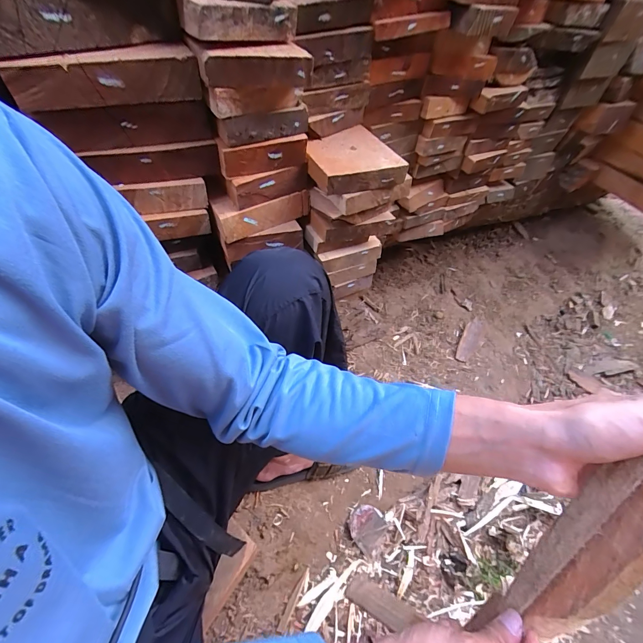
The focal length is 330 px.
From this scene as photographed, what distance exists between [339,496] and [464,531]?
28.3 centimetres

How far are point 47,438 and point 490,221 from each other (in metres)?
1.219

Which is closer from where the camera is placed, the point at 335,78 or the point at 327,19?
the point at 327,19

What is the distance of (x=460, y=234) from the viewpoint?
1159mm

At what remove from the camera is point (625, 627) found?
1.905ft

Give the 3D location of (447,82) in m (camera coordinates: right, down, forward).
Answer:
(0.213, -0.405, 0.566)

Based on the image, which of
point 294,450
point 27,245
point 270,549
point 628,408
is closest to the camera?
point 27,245

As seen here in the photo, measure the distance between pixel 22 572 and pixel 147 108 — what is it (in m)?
0.434

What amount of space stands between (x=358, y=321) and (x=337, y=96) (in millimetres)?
535

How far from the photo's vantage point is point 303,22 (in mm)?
408

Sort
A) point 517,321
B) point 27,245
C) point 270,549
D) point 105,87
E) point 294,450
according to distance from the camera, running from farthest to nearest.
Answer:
point 517,321, point 270,549, point 105,87, point 294,450, point 27,245

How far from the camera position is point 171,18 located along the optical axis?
0.380 metres

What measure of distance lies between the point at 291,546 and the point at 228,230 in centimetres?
57.8

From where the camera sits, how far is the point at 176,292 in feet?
0.818

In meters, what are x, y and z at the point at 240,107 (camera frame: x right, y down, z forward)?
(-0.097, -0.253, 0.396)

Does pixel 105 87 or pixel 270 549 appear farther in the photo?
pixel 270 549

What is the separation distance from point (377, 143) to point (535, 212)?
0.881 m

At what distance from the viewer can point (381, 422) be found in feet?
0.903

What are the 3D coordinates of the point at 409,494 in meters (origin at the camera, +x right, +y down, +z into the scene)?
(0.188, 0.368, 0.712)

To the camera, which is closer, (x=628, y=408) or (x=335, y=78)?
(x=628, y=408)

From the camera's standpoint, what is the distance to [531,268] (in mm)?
1154

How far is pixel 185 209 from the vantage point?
476 mm

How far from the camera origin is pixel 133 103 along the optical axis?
14.40 inches
